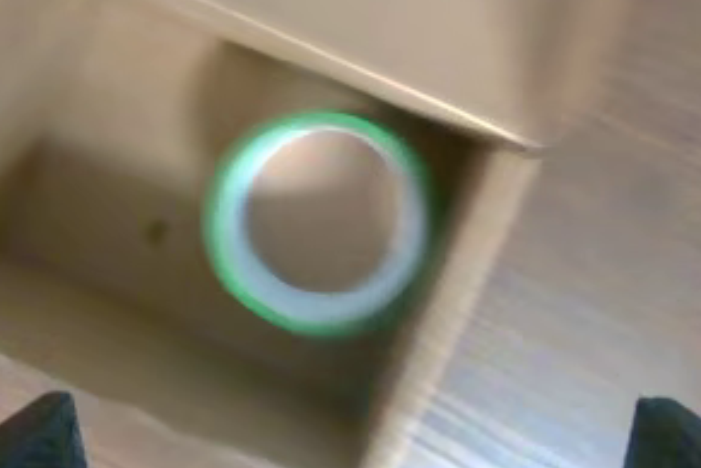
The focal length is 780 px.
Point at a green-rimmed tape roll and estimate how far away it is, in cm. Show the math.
Position in the image: (328, 314)
Edge pixels: (205, 223), (432, 223)
Span in pixels = 432 - 205 = 227 px
True span ≈ 9.8 cm
Distance = focal length · true span / span in pixels = 780 · 9.8 / 227 = 33.7 cm
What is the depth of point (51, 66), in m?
0.342
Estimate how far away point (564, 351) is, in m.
0.367
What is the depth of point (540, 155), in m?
0.366
